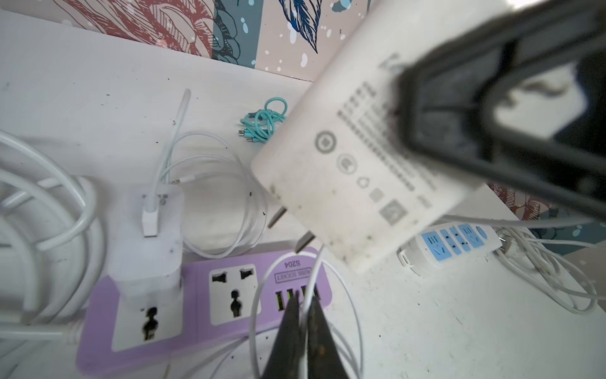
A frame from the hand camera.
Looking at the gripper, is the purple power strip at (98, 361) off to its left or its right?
left
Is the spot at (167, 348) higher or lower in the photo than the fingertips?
lower
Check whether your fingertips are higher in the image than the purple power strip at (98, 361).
yes
